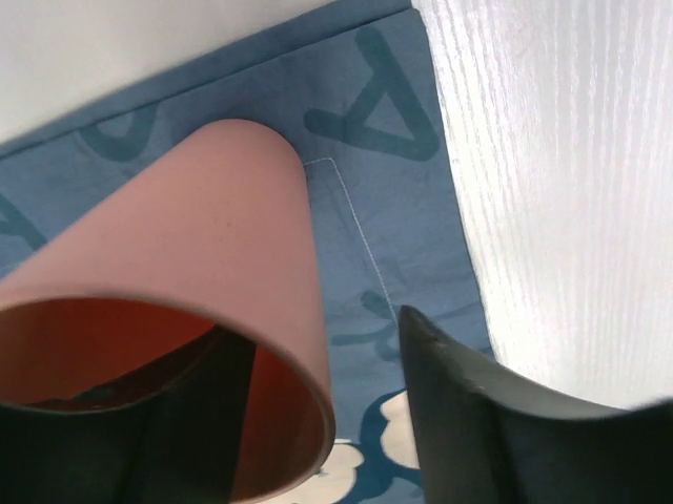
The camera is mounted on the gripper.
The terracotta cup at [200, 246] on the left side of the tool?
yes

